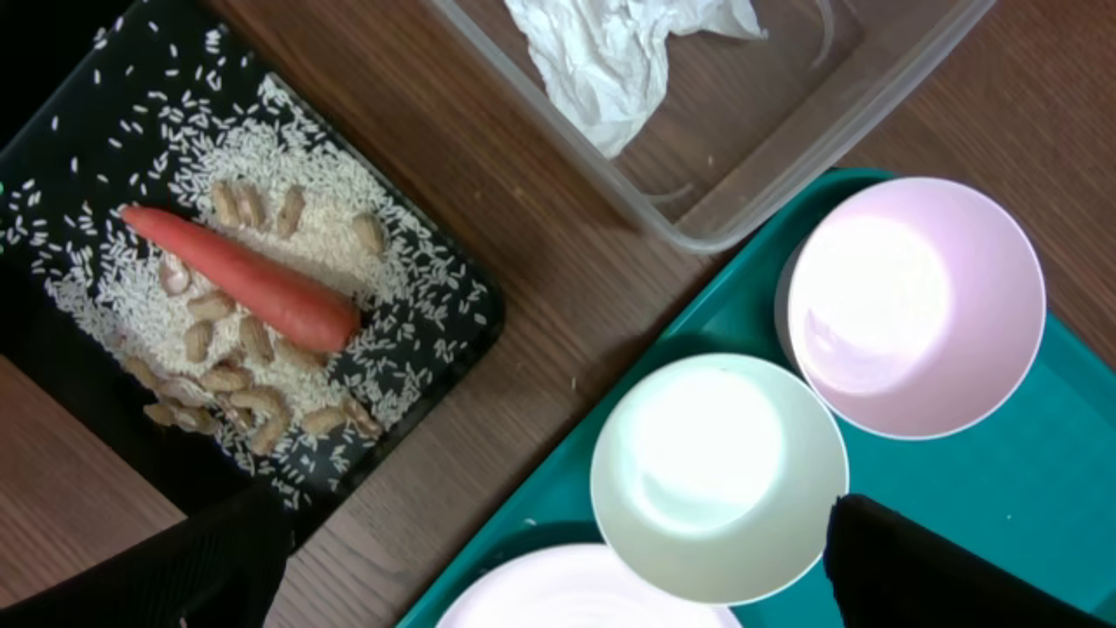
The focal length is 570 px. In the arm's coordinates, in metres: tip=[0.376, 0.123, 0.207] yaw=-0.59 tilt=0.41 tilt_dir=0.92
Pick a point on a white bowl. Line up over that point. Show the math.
White bowl: at (719, 482)
Going straight down, the gripper lands at: (547, 359)
Offset right in the picture ≈ 0.092 m
Offset up in the picture ≈ -0.061 m
Picture right, in the arm's axes = (cos(yaw), sin(yaw)) = (cos(-0.59), sin(-0.59)) = (0.831, -0.556)
Picture up, in the arm's axes = (-sin(yaw), cos(yaw)) = (0.556, 0.831)
Move = offset right × picture right + offset up × picture up = 0.092 × (0.831, -0.556) + (-0.061) × (0.556, 0.831) = (0.043, -0.102) m
Target = tip + move = (0.376, 0.123) + (0.043, -0.102) = (0.419, 0.021) m
Distance to move = √(0.043² + (-0.102)²) = 0.111 m
Lined up already (within 0.02 m)? 0.111 ≥ 0.02, so no
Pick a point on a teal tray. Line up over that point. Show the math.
Teal tray: at (1005, 485)
Going straight down, the gripper lands at: (547, 359)
Offset right in the picture ≈ 0.252 m
Offset up in the picture ≈ -0.066 m
Picture right, in the arm's axes = (cos(yaw), sin(yaw)) = (cos(-0.59), sin(-0.59)) = (0.831, -0.556)
Picture up, in the arm's axes = (-sin(yaw), cos(yaw)) = (0.556, 0.831)
Move = offset right × picture right + offset up × picture up = 0.252 × (0.831, -0.556) + (-0.066) × (0.556, 0.831) = (0.173, -0.195) m
Target = tip + move = (0.376, 0.123) + (0.173, -0.195) = (0.549, -0.072) m
Distance to move = √(0.173² + (-0.195)²) = 0.261 m
Lined up already (within 0.02 m)? 0.261 ≥ 0.02, so no
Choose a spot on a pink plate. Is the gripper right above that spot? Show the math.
Pink plate: at (567, 587)
Going straight down, the gripper lands at: (547, 359)
Offset right in the picture ≈ 0.013 m
Offset up in the picture ≈ -0.122 m
Picture right, in the arm's axes = (cos(yaw), sin(yaw)) = (cos(-0.59), sin(-0.59)) = (0.831, -0.556)
Picture up, in the arm's axes = (-sin(yaw), cos(yaw)) = (0.556, 0.831)
Move = offset right × picture right + offset up × picture up = 0.013 × (0.831, -0.556) + (-0.122) × (0.556, 0.831) = (-0.057, -0.109) m
Target = tip + move = (0.376, 0.123) + (-0.057, -0.109) = (0.319, 0.014) m
Distance to move = √((-0.057)² + (-0.109)²) = 0.123 m
Lined up (within 0.02 m)? 0.123 ≥ 0.02, so no
